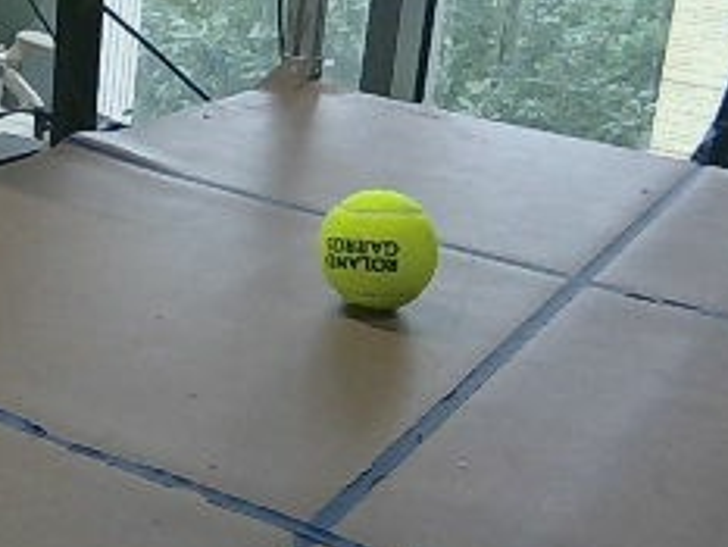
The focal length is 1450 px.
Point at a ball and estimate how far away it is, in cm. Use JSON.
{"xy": [376, 242], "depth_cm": 79.9}
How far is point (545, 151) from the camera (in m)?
1.244
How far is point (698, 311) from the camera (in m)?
0.881
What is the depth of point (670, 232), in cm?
104.1
